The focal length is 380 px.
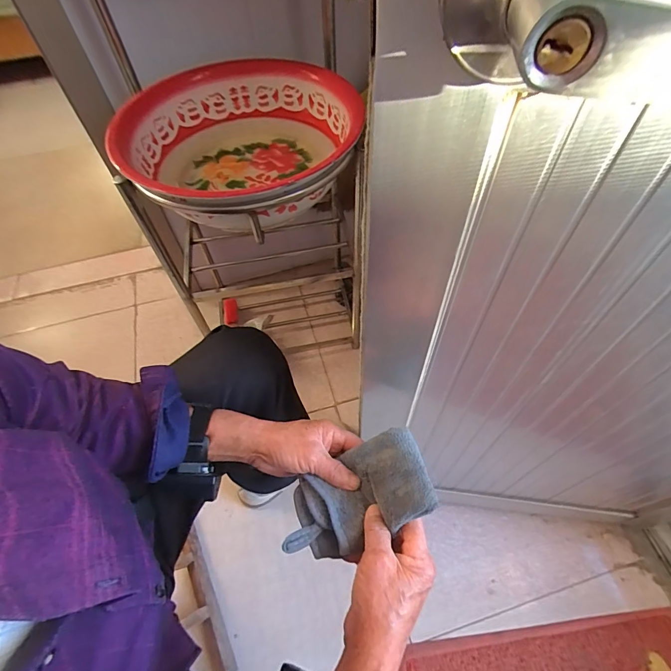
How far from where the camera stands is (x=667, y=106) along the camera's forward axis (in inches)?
6.97

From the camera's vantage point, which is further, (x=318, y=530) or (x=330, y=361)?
(x=330, y=361)

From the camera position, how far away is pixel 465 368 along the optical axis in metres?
0.384

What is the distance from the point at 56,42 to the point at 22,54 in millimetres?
1946

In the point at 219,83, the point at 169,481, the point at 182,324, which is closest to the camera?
the point at 169,481

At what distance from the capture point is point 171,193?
50.8 centimetres

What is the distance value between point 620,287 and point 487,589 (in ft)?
2.412

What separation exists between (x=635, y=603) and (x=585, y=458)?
0.437m

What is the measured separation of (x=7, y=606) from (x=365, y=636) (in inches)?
9.97

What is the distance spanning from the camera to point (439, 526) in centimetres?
81.9

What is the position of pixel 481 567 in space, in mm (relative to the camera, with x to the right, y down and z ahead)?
(298, 473, 782)

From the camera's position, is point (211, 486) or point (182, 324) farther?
point (182, 324)

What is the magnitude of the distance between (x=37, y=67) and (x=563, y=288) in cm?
277.1

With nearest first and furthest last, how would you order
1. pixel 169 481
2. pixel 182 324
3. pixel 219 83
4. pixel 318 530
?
pixel 318 530
pixel 169 481
pixel 219 83
pixel 182 324

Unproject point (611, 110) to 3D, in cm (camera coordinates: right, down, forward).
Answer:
(13.1, -10.6, 18.1)

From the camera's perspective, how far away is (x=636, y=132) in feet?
0.613

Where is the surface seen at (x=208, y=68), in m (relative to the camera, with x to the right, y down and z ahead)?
(-0.234, -0.492, 0.706)

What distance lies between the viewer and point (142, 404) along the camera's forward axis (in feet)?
1.352

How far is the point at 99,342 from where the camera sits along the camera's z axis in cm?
118.8

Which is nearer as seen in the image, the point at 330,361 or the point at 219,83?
the point at 219,83

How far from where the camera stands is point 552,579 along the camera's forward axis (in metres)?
0.765

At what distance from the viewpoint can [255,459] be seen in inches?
17.44

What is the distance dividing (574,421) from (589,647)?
56.0cm
